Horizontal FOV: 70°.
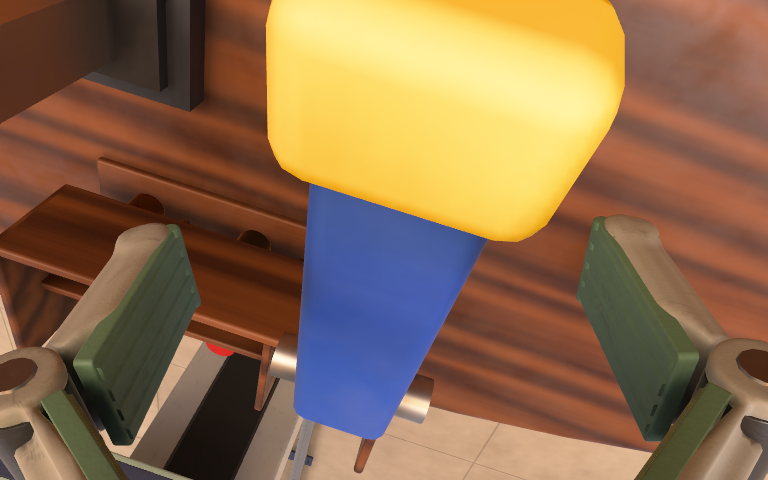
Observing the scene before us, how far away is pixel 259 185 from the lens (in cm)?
46.3

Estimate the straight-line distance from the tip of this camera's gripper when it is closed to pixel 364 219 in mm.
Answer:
16

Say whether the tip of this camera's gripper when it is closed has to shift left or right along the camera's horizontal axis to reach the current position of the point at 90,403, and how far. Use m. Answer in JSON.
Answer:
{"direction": "left", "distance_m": 0.057}

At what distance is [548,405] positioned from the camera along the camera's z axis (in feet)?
1.80

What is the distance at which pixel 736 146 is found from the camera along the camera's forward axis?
0.36m

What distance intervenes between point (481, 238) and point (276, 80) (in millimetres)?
56

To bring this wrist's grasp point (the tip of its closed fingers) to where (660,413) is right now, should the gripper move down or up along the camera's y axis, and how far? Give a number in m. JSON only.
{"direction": "down", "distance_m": 0.027}

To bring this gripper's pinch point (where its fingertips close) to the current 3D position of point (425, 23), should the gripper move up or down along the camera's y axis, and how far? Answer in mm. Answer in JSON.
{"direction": "up", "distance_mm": 37}

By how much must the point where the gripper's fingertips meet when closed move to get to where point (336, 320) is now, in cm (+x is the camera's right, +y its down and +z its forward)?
(-1.5, 1.9, 2.9)

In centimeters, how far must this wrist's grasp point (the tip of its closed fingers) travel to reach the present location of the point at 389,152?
4.4

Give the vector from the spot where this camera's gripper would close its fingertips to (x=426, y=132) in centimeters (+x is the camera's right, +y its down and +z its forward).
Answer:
(0.7, -2.2, -4.5)

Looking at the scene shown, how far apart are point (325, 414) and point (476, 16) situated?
0.19 m

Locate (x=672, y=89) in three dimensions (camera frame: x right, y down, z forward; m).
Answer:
(0.182, -0.095, 0.348)

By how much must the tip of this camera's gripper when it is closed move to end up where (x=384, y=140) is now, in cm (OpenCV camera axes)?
(0.0, -2.2, -4.2)

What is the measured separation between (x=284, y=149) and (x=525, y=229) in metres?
0.05

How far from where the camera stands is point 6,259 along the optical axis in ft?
1.29

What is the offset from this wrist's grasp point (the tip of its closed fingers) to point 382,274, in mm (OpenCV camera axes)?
(-1, 4, 3)

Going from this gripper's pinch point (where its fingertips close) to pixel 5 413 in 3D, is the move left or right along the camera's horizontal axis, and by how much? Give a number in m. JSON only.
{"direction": "left", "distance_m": 0.059}

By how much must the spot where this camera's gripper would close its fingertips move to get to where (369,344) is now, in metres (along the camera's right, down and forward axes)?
(-0.005, 0.028, 0.036)

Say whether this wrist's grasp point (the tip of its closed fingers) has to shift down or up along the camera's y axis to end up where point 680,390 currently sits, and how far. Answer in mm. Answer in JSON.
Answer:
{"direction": "down", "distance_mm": 22}
